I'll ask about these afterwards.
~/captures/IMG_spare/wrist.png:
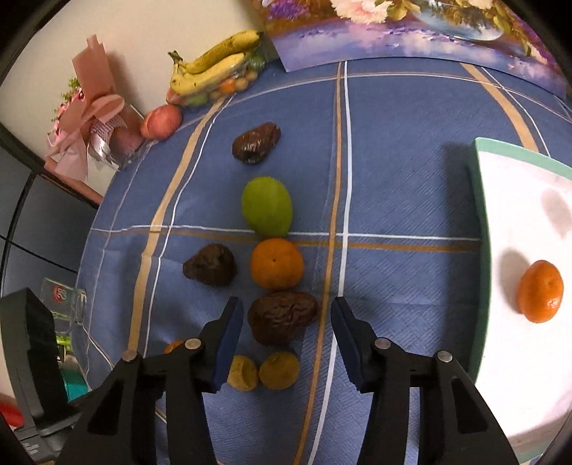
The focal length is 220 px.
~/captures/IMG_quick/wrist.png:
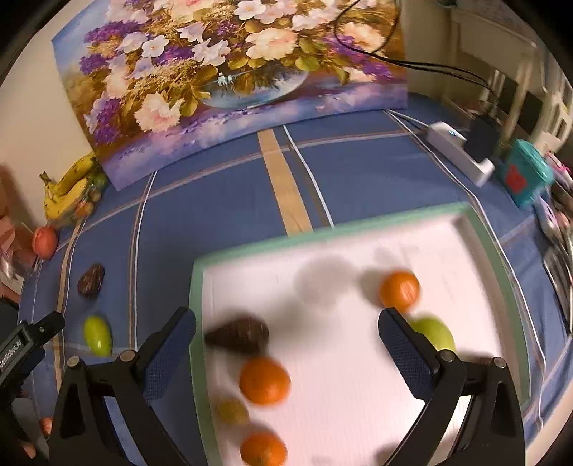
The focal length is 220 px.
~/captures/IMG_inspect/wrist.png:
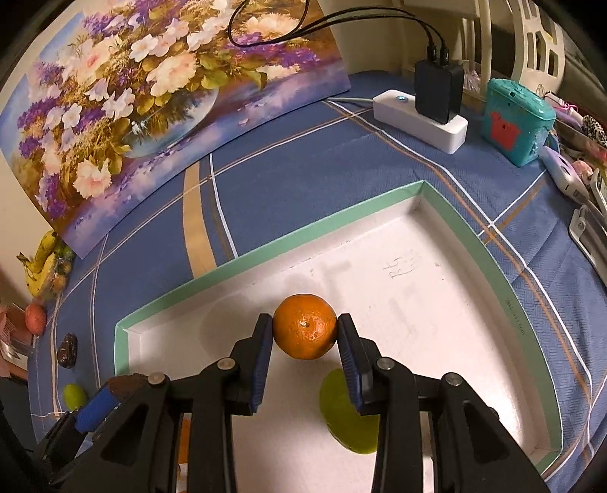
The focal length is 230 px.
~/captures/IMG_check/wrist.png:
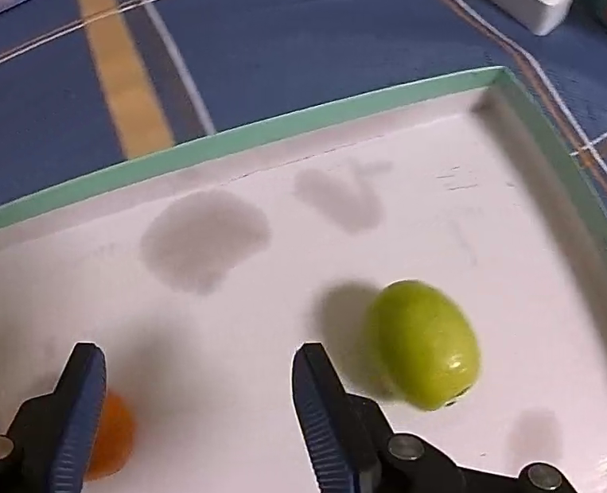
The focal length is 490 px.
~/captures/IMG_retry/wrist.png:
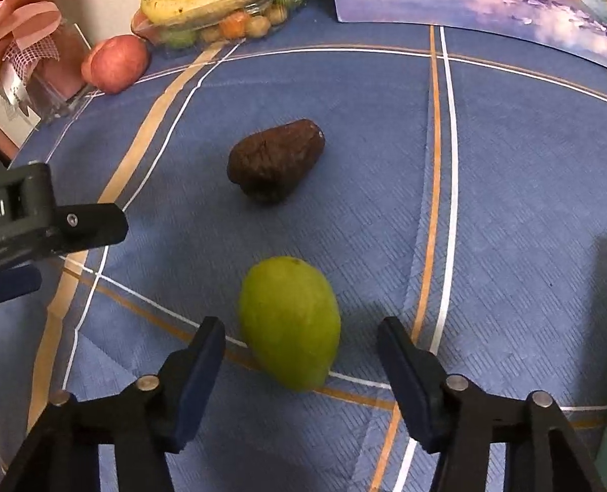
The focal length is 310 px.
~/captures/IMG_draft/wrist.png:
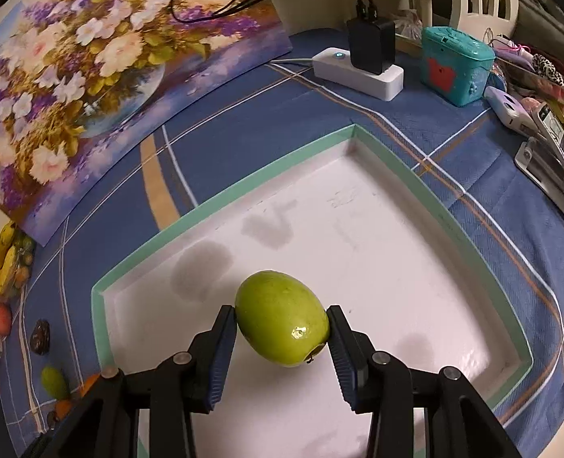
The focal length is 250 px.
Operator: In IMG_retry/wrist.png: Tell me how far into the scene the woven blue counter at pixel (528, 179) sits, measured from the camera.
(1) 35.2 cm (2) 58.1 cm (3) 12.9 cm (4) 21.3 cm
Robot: 3
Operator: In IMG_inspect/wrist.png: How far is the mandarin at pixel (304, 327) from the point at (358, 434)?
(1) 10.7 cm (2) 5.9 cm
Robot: 2
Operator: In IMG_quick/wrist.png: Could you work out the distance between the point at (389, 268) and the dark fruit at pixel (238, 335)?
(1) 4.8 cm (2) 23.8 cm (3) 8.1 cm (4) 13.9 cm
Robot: 4
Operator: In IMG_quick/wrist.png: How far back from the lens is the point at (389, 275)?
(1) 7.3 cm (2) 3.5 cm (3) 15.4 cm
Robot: 3
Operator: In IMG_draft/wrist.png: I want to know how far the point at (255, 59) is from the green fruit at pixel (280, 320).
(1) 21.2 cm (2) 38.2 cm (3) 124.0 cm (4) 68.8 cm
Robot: 2
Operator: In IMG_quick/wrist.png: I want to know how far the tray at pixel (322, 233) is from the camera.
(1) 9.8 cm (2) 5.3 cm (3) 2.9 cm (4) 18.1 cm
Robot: 4
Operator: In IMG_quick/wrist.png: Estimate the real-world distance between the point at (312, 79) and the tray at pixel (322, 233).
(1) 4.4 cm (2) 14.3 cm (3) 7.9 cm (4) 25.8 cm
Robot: 4
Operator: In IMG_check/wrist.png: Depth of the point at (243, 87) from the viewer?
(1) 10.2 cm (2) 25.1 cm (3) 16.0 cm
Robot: 2
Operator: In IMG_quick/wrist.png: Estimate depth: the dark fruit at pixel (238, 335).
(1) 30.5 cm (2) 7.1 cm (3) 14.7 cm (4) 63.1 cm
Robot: 3
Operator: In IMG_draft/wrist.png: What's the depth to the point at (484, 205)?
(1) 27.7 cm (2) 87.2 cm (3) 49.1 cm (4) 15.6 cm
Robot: 4
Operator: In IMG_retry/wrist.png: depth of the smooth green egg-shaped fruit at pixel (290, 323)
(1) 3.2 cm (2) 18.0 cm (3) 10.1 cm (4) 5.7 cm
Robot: 3
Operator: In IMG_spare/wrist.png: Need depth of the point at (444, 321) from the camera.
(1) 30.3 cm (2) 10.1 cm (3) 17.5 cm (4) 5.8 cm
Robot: 2
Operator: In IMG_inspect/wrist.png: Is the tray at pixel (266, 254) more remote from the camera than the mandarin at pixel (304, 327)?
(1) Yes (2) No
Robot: 1
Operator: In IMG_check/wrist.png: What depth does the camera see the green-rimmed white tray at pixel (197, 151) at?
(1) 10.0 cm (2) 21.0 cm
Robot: 2
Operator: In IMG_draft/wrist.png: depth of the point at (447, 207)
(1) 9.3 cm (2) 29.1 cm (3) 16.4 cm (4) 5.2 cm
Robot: 3
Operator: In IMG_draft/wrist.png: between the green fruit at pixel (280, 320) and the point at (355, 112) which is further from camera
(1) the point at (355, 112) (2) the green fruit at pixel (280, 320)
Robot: 1
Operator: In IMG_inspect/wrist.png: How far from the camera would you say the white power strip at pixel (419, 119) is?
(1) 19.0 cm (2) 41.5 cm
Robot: 1
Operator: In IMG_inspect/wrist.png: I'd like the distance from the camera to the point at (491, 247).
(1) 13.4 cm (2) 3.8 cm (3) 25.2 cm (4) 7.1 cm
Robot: 1
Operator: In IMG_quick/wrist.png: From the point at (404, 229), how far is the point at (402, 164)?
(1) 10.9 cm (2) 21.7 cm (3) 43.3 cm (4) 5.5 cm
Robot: 1
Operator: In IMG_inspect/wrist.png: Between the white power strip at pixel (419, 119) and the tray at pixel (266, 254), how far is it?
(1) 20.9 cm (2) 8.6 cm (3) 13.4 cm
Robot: 1
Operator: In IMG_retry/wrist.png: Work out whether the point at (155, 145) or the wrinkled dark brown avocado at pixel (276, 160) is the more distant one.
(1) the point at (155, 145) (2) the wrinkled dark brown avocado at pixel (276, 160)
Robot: 1
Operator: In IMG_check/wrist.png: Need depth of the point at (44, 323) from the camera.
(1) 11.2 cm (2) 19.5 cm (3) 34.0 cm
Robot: 2
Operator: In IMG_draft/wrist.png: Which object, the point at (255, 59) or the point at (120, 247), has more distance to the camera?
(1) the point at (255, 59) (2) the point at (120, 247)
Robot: 1
